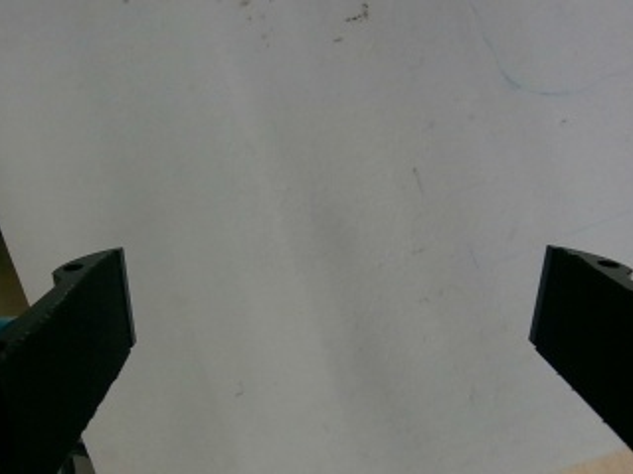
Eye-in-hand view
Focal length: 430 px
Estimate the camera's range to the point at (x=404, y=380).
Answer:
approx. 241 millimeters
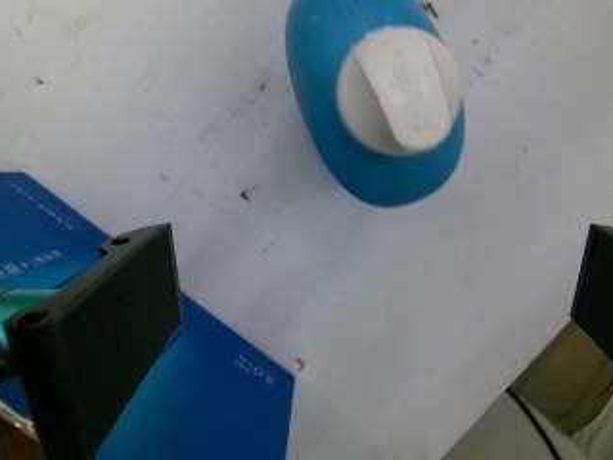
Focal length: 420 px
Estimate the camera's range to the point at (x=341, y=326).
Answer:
approx. 316 millimeters
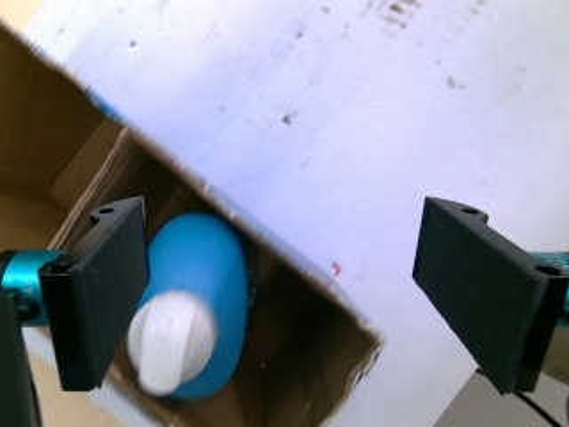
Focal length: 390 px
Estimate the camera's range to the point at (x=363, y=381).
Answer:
approx. 336 millimeters
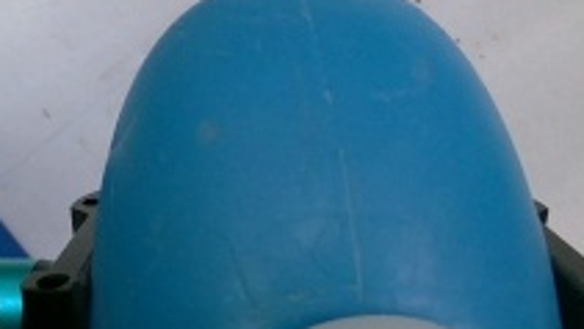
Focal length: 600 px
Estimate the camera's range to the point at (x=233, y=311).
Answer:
approx. 68 millimeters
